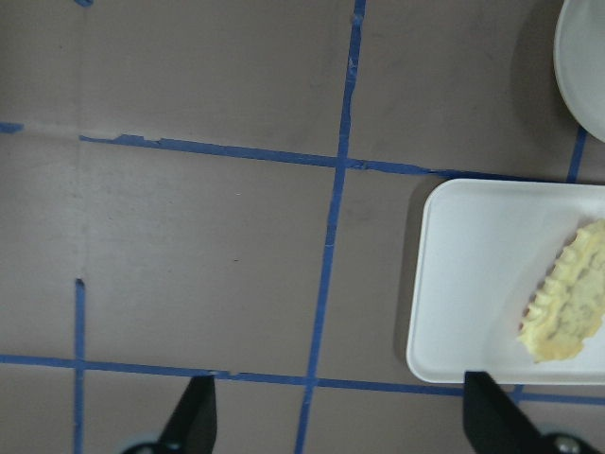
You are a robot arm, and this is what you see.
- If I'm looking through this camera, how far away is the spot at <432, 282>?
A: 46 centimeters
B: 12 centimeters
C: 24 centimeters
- A
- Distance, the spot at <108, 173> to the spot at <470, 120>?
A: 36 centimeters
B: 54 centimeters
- A
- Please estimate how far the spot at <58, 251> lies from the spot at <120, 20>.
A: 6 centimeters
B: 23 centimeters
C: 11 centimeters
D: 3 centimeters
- B
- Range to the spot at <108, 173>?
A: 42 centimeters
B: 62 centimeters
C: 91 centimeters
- A
